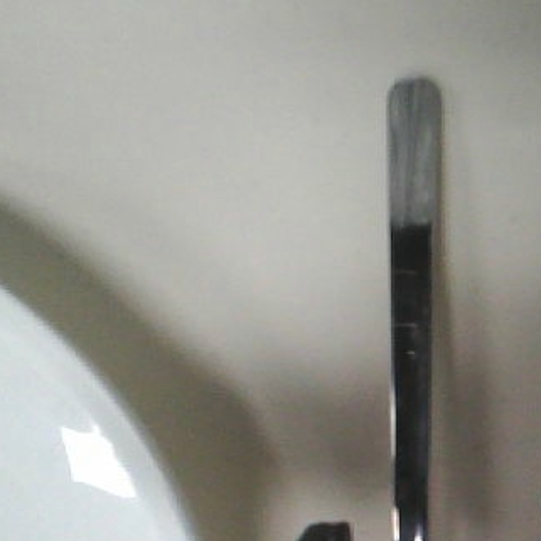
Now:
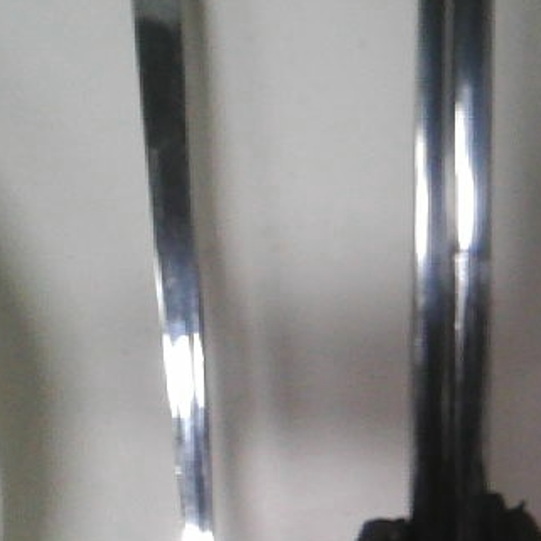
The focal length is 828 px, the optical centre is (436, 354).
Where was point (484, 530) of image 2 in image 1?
on the gripper
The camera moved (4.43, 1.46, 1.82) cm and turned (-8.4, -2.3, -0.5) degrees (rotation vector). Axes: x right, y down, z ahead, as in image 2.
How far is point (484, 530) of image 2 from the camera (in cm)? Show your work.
Match in image 1: it moves with the camera, so can't triangulate
Depth ≈ 11.1 cm
